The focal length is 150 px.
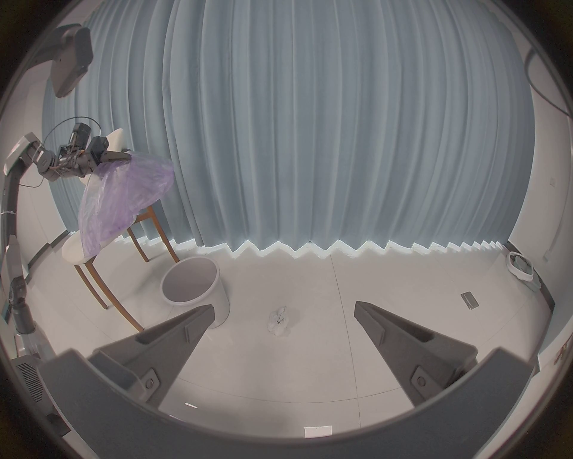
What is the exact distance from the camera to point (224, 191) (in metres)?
0.752

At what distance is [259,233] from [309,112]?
0.665 m

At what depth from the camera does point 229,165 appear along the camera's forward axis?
739 mm

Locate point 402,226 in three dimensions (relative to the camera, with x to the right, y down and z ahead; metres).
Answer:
(0.731, -0.029, 0.828)

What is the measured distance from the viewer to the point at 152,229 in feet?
3.195

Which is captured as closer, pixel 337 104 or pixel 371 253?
pixel 337 104

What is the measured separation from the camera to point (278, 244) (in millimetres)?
1023

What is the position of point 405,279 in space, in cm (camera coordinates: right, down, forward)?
(66.3, 26.9, 70.1)

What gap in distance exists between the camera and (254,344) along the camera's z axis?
1.624 ft

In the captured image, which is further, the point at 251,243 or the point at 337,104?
the point at 251,243

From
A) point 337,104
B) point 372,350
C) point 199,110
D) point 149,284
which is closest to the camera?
point 372,350

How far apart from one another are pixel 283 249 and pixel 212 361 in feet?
2.296

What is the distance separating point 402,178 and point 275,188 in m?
0.698

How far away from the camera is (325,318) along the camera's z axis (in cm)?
57.8

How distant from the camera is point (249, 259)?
2.951 feet

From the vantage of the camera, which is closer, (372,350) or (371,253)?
(372,350)

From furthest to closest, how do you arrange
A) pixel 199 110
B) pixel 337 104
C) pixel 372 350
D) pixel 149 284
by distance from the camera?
pixel 149 284 > pixel 199 110 > pixel 337 104 > pixel 372 350

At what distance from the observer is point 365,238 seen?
2.897 ft

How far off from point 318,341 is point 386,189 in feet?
2.623

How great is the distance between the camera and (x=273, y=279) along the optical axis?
0.771 meters

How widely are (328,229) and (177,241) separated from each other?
102.1 cm

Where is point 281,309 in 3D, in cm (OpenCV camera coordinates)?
(-1.8, 29.4, 53.9)

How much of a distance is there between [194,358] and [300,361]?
0.398 m
